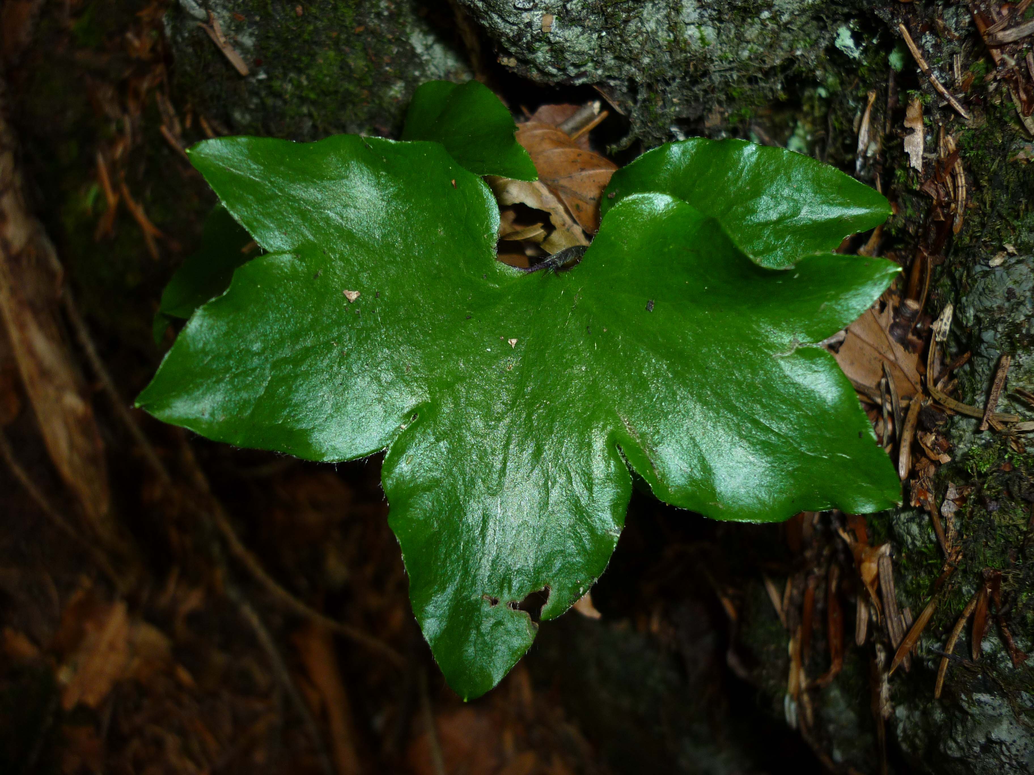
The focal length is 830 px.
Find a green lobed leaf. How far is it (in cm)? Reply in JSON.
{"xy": [515, 373], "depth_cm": 11.5}
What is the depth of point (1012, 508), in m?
0.118
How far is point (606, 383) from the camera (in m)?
0.113
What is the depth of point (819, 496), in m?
0.106
